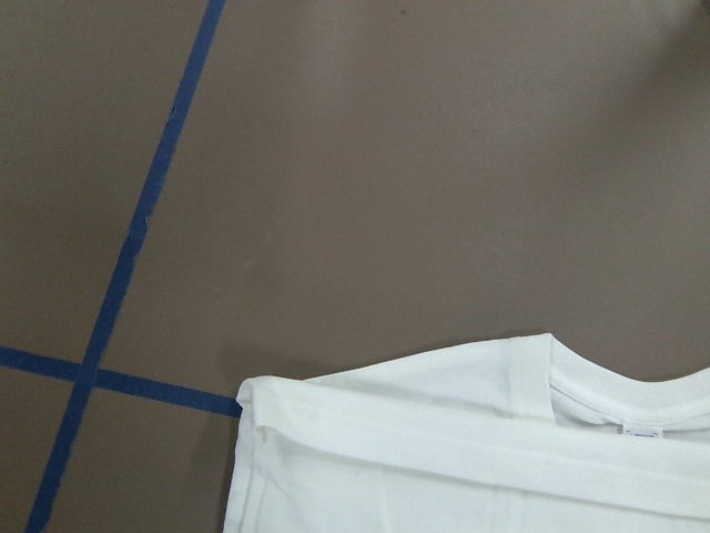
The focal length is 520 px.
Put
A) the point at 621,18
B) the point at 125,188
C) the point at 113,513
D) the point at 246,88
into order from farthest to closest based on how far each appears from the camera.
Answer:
the point at 621,18, the point at 246,88, the point at 125,188, the point at 113,513

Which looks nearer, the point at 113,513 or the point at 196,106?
the point at 113,513

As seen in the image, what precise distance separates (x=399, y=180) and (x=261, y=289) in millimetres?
113

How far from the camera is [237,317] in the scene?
0.972 feet

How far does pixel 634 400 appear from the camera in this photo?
331 mm

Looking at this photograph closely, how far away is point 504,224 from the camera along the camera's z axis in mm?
341

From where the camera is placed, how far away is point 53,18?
310 millimetres

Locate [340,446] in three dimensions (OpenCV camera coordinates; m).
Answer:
(-0.008, 0.097, 0.282)

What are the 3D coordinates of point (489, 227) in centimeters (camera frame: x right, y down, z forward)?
(8.8, -2.8, 33.9)

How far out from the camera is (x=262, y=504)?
276mm

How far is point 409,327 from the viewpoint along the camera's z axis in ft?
1.033

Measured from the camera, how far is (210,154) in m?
0.312

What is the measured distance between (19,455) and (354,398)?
0.573ft

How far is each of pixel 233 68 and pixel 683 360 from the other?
355 mm

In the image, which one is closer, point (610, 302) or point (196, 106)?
point (196, 106)

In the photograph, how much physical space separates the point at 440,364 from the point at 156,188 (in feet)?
0.649

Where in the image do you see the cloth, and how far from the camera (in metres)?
(466, 454), 0.297 metres

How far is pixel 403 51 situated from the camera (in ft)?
1.154
